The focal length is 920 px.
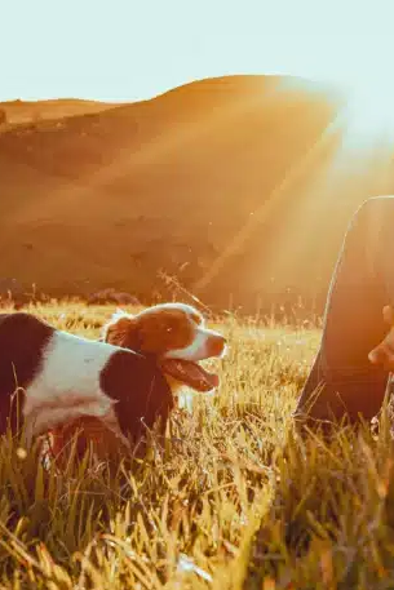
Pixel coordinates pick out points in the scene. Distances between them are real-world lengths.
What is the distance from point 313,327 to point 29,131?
155ft

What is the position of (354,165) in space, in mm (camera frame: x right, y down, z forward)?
(7137, -5853, 42658)

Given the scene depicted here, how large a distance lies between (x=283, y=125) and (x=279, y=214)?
57.1 ft

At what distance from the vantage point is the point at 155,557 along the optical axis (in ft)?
6.30

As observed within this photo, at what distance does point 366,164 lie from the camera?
38602 millimetres

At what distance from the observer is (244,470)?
2727mm

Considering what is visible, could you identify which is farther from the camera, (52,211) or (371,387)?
(52,211)

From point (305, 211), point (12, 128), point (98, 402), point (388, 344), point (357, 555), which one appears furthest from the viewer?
point (12, 128)

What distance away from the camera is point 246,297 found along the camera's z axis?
74.3ft

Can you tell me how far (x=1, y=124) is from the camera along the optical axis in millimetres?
60958

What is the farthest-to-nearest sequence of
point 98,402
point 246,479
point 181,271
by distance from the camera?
point 181,271, point 98,402, point 246,479

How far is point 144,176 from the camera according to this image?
48991 millimetres

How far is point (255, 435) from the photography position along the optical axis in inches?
137

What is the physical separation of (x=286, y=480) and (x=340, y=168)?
42.7 meters

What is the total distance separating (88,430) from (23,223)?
3706 centimetres

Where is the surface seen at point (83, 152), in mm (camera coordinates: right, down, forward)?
(-6584, -8173, 52958)

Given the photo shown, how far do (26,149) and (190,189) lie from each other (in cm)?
1152

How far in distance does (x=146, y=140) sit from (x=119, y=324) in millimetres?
51686

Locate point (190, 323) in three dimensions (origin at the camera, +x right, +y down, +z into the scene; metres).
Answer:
(-0.04, 0.17, 5.27)

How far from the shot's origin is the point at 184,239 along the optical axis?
38.7 m

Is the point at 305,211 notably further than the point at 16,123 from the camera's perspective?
No

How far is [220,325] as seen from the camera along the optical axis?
1046 centimetres

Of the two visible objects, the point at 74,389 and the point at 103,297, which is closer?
the point at 74,389
